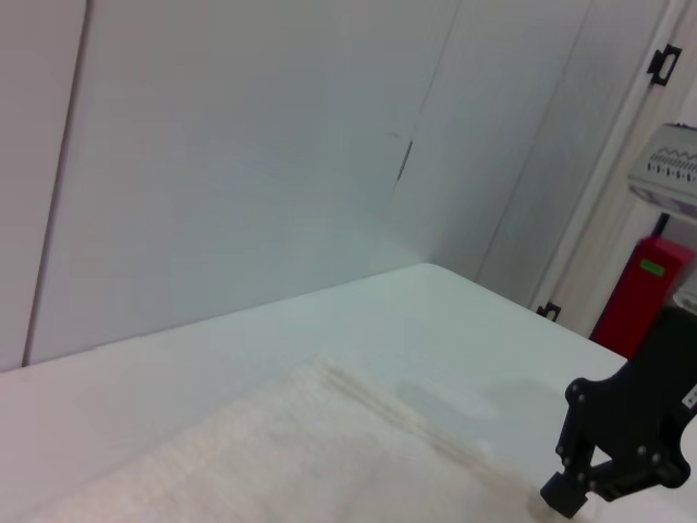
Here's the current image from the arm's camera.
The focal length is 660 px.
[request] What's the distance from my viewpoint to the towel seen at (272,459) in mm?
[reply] 397
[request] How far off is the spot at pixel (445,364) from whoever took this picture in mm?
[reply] 603
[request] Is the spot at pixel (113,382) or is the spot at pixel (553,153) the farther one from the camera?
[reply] spot at pixel (553,153)
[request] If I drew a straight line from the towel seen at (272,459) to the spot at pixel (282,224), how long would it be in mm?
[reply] 224
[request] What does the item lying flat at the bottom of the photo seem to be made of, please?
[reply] Soft, cream-coloured fabric
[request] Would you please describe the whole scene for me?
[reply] A pale cloth lies on a white table with a rounded corner, in front of plain light-grey wall panels. At the right, a black gripper-like device reaches down near the edge of the cloth, with a grey device above it. A red object stands behind the table on that side.
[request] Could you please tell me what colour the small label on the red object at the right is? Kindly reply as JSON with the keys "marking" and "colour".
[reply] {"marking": "label", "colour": "green"}
